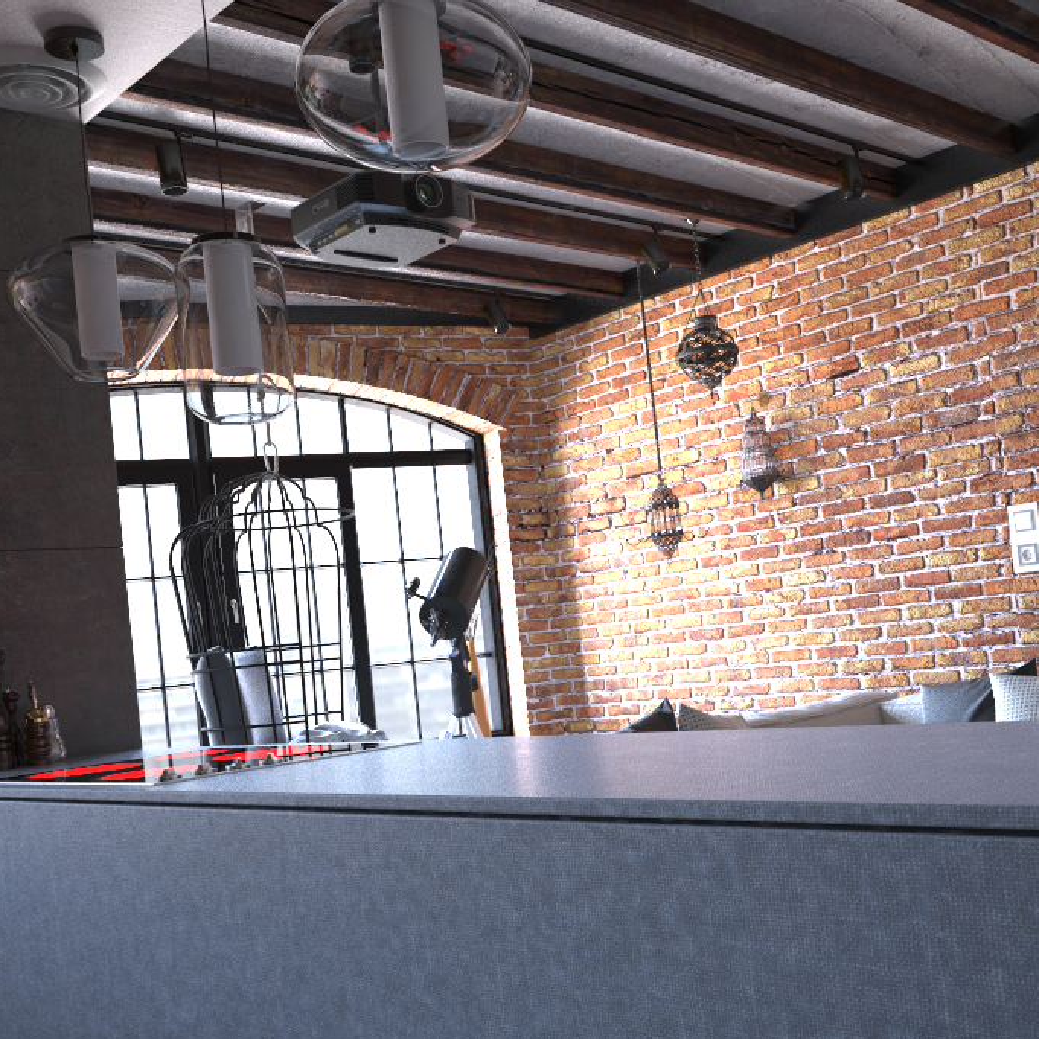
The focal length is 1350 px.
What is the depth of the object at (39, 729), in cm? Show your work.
Endpoints: (31, 682), (34, 766)
Actual size ≈ 18.9 cm
Size in the image = √((34 - 31)² + (766 - 682)²) = 84 px
Depth = focal length × actual size / size in the image = 1350 × 18.9 / 84 = 303.7 cm
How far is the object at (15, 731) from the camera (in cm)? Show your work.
Endpoints: (9, 689), (24, 766)
Actual size ≈ 17.8 cm
Size in the image = √((24 - 9)² + (766 - 689)²) = 78 px
Depth = focal length × actual size / size in the image = 1350 × 17.8 / 78 = 308.1 cm
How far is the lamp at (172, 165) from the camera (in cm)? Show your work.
Endpoints: (168, 138), (176, 196)
Actual size ≈ 18.4 cm
Size in the image = √((176 - 168)² + (196 - 138)²) = 59 px
Depth = focal length × actual size / size in the image = 1350 × 18.4 / 59 = 421.0 cm
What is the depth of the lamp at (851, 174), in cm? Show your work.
Endpoints: (856, 147), (846, 201)
Actual size ≈ 20.4 cm
Size in the image = √((856 - 846)² + (201 - 147)²) = 55 px
Depth = focal length × actual size / size in the image = 1350 × 20.4 / 55 = 500.7 cm
